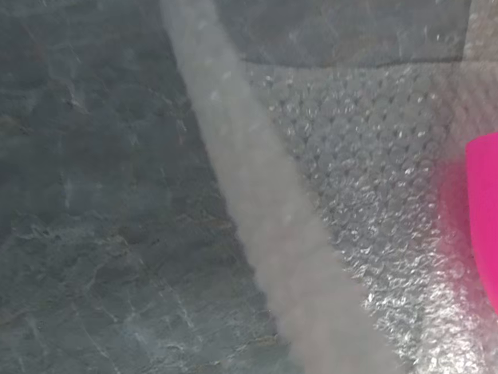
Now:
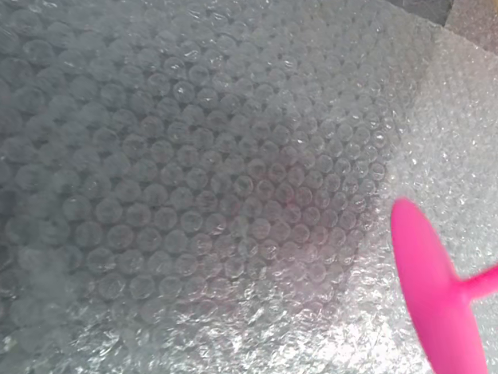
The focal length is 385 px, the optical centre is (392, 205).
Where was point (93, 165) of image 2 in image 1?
[165, 239]
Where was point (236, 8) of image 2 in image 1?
[265, 62]
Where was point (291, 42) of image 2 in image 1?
[322, 79]
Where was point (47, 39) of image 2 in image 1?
[116, 139]
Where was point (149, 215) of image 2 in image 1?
[216, 274]
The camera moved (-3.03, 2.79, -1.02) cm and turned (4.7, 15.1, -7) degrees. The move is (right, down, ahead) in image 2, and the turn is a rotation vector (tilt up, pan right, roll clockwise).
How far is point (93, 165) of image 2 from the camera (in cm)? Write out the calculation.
In image 1: (165, 239)
Lens distortion: small
Without the rotation = (165, 239) rotated by (-4.7, -15.1, 7) degrees = (-10, 241)
Disparity in x = -10 − 93 = -103 px
Pixels from centre = -10 − 392 = -402 px
Depth = (focal length × move right − pixels from centre × move ahead) / disparity = (385 × (-3.03) − (-402) × (-1.02)) / (-103) = (-1166.55 − 410.04) / (-103) = -1576.59 / (-103) = 15.3 cm
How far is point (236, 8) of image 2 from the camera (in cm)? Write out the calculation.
In image 1: (265, 62)
Lens distortion: small, but non-square pixels can throw off triangulation
Depth ≈ 19.3 cm
